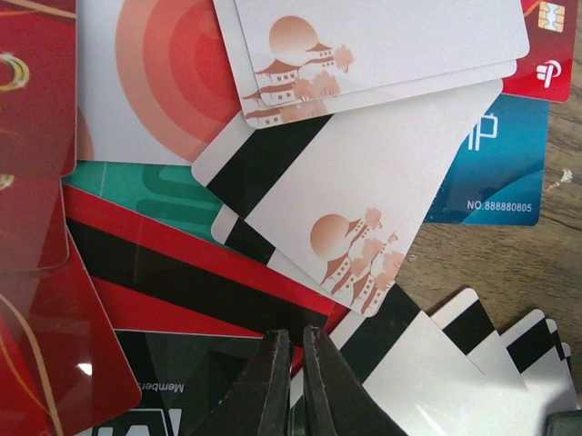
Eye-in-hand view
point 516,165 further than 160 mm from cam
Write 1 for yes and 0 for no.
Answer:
0
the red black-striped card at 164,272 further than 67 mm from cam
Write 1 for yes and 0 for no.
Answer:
1
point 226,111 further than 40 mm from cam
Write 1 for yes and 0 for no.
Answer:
1
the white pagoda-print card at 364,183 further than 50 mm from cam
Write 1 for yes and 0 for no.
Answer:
1
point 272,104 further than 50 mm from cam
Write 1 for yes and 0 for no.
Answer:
1
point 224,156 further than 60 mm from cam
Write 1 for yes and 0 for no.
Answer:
1
